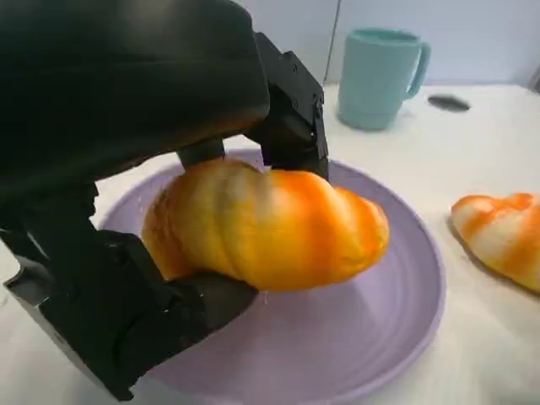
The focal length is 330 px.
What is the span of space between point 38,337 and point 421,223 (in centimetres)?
23.3

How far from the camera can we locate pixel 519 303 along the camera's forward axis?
0.208 meters

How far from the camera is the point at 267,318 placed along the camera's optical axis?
0.613ft

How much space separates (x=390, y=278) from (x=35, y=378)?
0.648 feet

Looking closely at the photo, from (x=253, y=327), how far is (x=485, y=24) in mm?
574

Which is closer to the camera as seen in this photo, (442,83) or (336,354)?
(336,354)

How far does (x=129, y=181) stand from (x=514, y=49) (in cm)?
62.5

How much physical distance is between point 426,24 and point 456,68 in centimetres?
10.8

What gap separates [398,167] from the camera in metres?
0.333

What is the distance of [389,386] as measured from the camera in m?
0.163

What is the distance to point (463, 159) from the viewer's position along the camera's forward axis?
357 millimetres

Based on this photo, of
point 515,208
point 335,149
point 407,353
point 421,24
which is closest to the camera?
point 407,353

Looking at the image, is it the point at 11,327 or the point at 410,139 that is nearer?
the point at 11,327

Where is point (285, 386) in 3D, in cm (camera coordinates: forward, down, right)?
(15.7, 8.7, 0.5)

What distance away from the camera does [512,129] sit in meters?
0.431

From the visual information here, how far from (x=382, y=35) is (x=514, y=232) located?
282 millimetres

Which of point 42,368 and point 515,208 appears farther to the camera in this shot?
point 515,208

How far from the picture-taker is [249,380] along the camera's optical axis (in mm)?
159

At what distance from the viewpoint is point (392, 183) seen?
309mm

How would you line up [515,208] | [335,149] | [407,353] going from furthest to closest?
[335,149] → [515,208] → [407,353]

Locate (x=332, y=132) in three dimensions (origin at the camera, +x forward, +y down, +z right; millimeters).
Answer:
(381, -81, 66)

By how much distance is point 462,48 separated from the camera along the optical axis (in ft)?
1.702

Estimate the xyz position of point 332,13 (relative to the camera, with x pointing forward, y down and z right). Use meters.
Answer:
(0.429, -0.249, 0.075)
